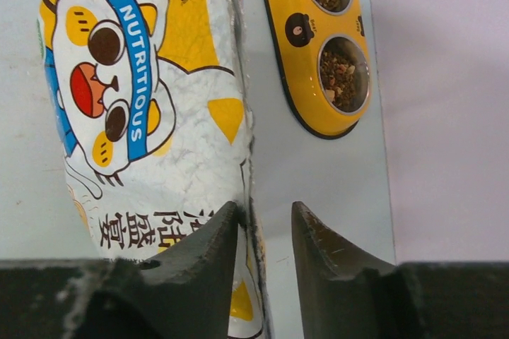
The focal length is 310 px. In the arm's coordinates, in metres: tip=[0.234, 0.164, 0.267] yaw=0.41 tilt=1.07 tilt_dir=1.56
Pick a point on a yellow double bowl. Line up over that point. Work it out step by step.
Yellow double bowl: at (309, 27)
Where the gripper would land: (135, 193)
Error right in the picture ≈ 0.245 m
Error up in the picture ≈ 0.252 m
Picture right, in the arm's axes = (cos(yaw), sin(yaw)) = (cos(0.41), sin(0.41)) = (0.917, 0.399)
Picture up, in the arm's axes = (-sin(yaw), cos(yaw)) = (-0.399, 0.917)
Move = error right · picture right + error up · picture up = 0.245 · (0.917, 0.399) + 0.252 · (-0.399, 0.917) = (0.124, 0.329) m
Target = tip + move = (0.234, 0.164) + (0.124, 0.329) = (0.358, 0.493) m
Distance to move = √(0.124² + 0.329²) = 0.352 m
Lined up before moving (within 0.02 m)? 0.352 ≥ 0.02, so no
